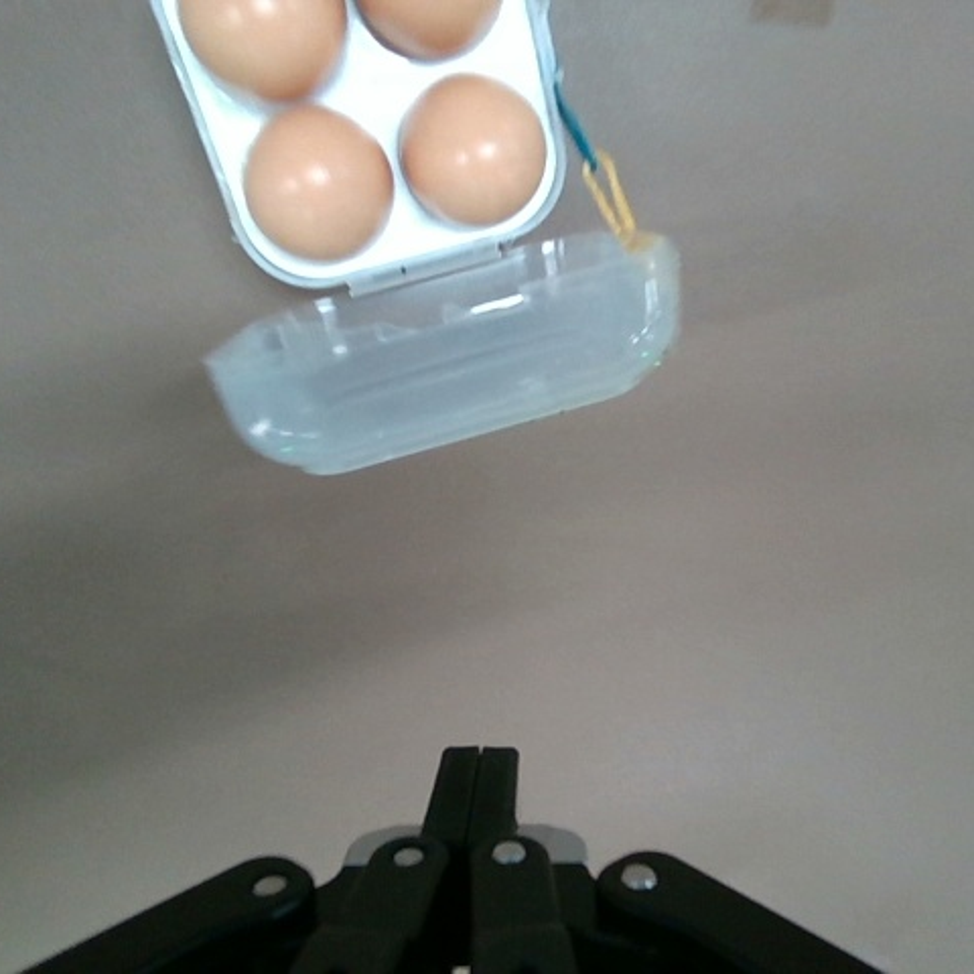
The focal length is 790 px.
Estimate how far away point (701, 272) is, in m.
0.295
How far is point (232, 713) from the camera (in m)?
0.330
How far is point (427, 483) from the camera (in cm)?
30.7
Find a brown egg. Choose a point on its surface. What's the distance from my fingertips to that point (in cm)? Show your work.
Where the fingertips would meet: at (480, 793), depth ≈ 16.4 cm
Brown egg: at (272, 49), depth ≈ 20.2 cm
Forward = object depth - fingertip depth = 20.2 - 16.4 = 3.8 cm
Right of the fingertips ≈ -5.6 cm
Down from the fingertips ≈ -17.8 cm
Distance = √(forward² + right² + down²) = √(3.8² + (-5.6)² + (-17.8)²) = 19.0 cm
